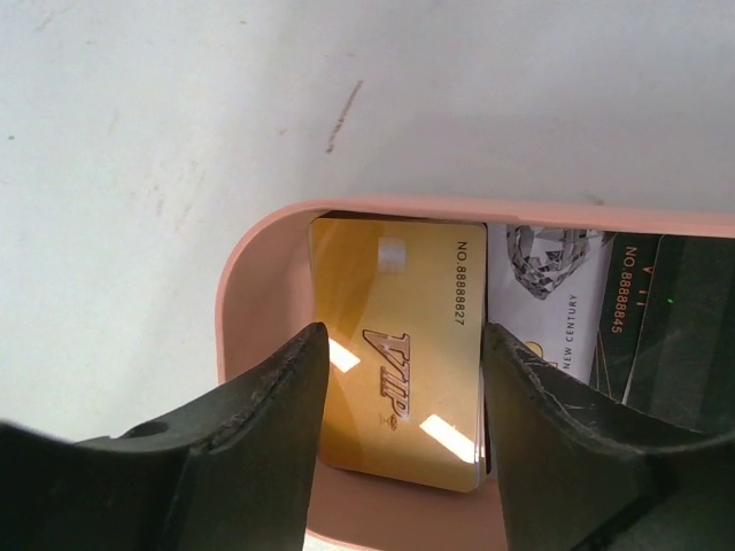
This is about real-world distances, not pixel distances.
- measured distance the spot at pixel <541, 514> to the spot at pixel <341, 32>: 148 millimetres
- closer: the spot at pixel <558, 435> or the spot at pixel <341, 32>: the spot at pixel <558, 435>
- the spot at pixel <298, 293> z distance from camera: 175 millimetres
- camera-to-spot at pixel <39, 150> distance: 218 millimetres
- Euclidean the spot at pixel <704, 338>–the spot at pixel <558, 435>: 89 millimetres
